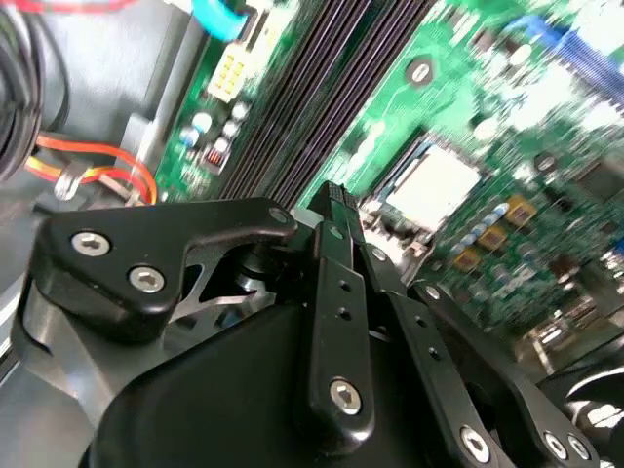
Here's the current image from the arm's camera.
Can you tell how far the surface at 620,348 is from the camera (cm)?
17.3 centimetres.
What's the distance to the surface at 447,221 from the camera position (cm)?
19.7 centimetres.
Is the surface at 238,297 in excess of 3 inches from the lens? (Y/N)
Y.
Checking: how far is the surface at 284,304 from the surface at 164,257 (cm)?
2.8 centimetres.
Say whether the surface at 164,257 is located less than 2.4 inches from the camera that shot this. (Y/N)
N.
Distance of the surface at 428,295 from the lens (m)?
0.117 metres.
